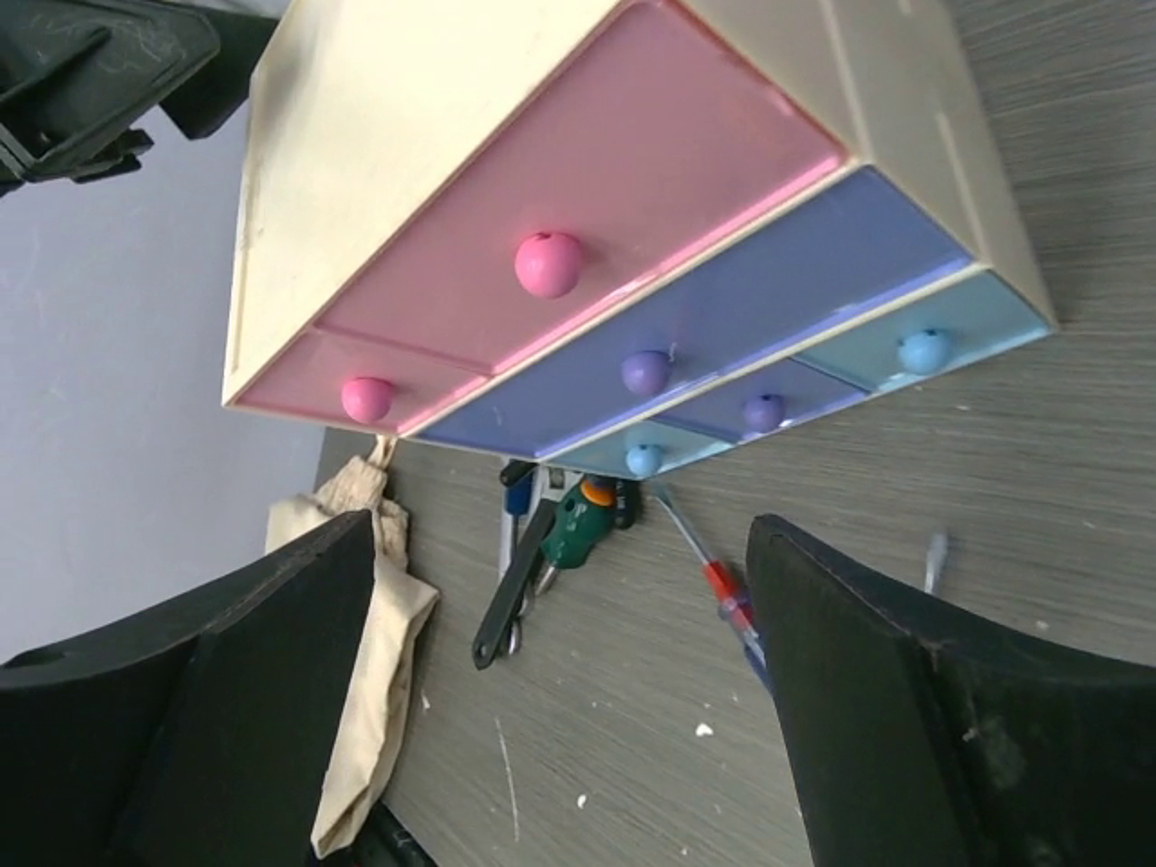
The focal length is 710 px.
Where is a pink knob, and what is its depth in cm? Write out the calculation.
Position in the image: (548, 261)
Opposite edges: (515, 266), (580, 266)
Apparent size = 580 - 515 = 65 px
Actual size: about 1.8 cm
Distance from the camera = focal length * actual size / apparent size = 710 * 1.8 / 65 = 19.7 cm
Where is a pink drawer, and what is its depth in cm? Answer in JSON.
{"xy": [302, 383], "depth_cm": 27.0}
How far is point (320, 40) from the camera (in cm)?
26.7
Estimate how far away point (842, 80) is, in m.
0.18
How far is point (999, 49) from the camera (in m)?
0.31
